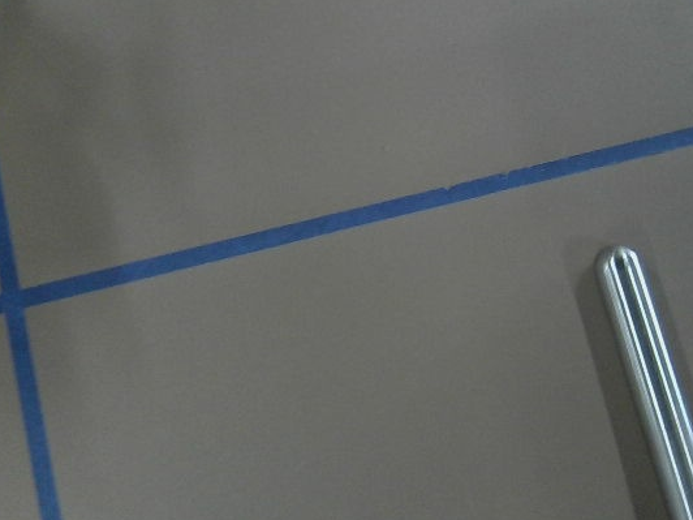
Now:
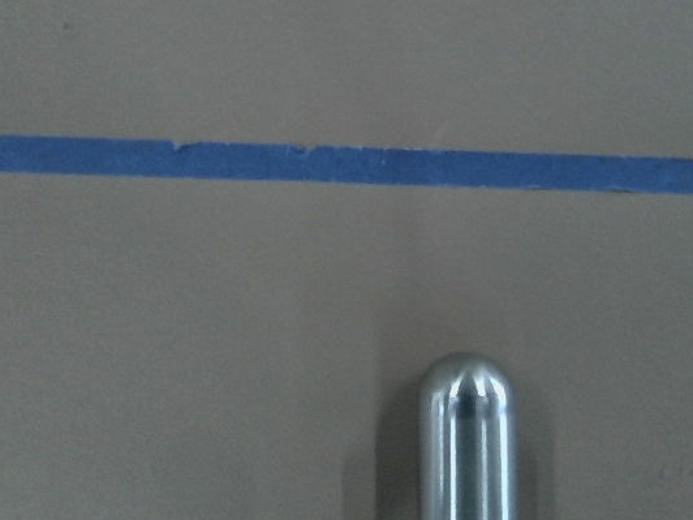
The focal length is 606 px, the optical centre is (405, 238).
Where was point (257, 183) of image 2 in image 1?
[488, 195]
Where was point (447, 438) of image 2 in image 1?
[615, 284]
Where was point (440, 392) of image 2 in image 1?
[606, 263]
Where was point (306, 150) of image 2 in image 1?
[506, 174]
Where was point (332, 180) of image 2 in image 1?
[522, 184]
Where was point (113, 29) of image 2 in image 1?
[404, 143]
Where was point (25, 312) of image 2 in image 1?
[399, 284]
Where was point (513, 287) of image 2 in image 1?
[620, 211]
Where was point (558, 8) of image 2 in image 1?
[600, 78]
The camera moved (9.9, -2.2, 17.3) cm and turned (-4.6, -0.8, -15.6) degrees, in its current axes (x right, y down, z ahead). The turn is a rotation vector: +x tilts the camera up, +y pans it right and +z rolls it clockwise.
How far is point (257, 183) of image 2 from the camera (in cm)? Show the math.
Match in image 1: (488, 195)
Lens distortion: small
With the camera's turn undone = (488, 195) rotated by (4.6, 0.8, 15.6) degrees = (512, 172)
Shift in x = 512 - 257 = 255 px
Pixels from centre = 512 - 405 = 107 px
Depth = (focal length · move right - pixels from centre · move ahead) / shift = (606 · 9.9 - 107 · 17.3) / 255 = (5999.4 - 1851.1) / 255 = 4148.3 / 255 = 16.3 cm
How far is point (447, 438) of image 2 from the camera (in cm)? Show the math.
Match in image 1: (615, 284)
Lens distortion: small
With the camera's turn undone = (615, 284) rotated by (4.6, 0.8, 15.6) degrees = (609, 292)
Shift in x = 609 - 447 = 162 px
Pixels from centre = 609 - 405 = 204 px
Depth = (focal length · move right - pixels from centre · move ahead) / shift = (606 · 9.9 - 204 · 17.3) / 162 = (5999.4 - 3529.2) / 162 = 2470.2 / 162 = 15.2 cm
